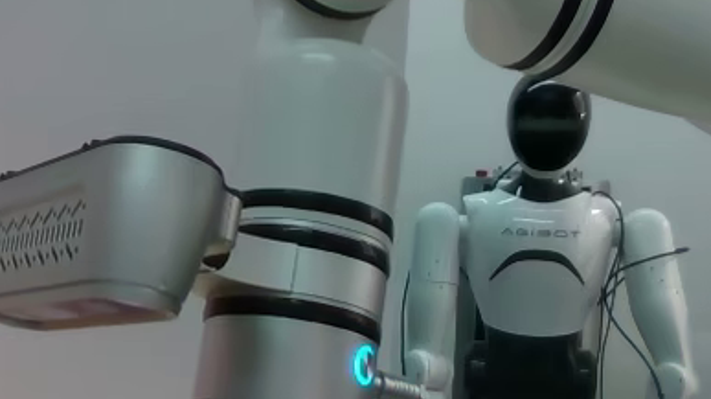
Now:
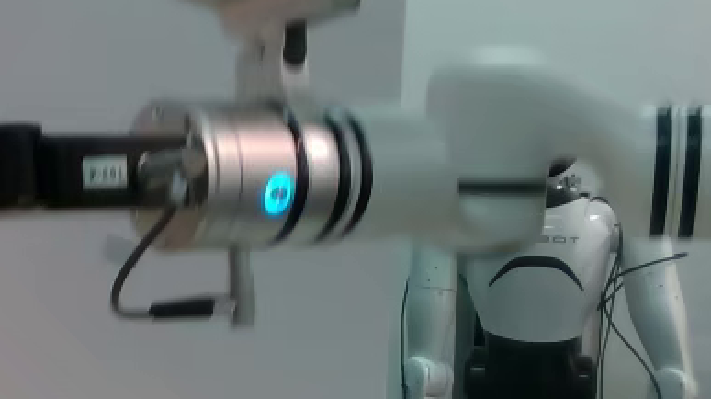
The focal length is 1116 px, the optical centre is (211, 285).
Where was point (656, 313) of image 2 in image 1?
[657, 307]
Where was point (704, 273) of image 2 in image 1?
[706, 270]
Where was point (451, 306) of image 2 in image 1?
[451, 299]
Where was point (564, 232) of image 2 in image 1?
[566, 226]
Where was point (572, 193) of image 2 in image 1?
[573, 188]
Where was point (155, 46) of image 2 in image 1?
[159, 39]
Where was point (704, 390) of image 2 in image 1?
[704, 386]
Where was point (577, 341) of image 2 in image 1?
[578, 335]
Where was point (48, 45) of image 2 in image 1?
[52, 36]
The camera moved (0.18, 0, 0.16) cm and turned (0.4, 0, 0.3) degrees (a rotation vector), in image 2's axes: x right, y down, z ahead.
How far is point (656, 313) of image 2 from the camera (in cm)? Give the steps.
Same point in image 1: (657, 307)
Lens distortion: small
Corrected for the turn = (657, 307) rotated by (-0.4, 0, -0.3) degrees = (657, 312)
Disparity in x = 657 − 656 = 1 px, too small to triangulate
Depth by eye ≈ 217.5 cm
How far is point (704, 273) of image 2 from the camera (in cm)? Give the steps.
Same point in image 1: (706, 270)
Lens distortion: small
Corrected for the turn = (706, 270) rotated by (-0.4, 0, -0.3) degrees = (706, 275)
Disparity in x = 706 − 704 = 2 px, too small to triangulate
Depth by eye ≈ 240.4 cm
